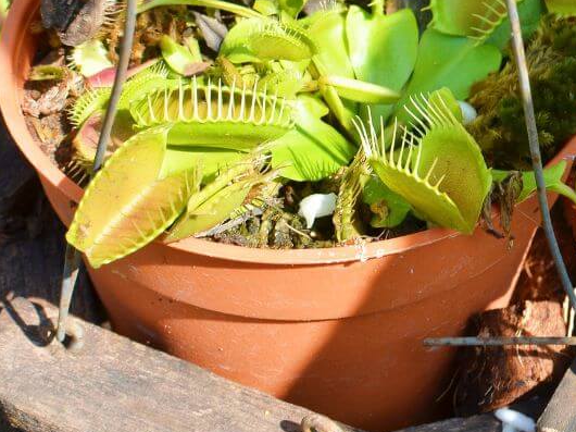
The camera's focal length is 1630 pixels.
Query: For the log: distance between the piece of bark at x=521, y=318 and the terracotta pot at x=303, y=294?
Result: 0.045 metres.
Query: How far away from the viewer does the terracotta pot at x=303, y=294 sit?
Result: 0.285 metres.
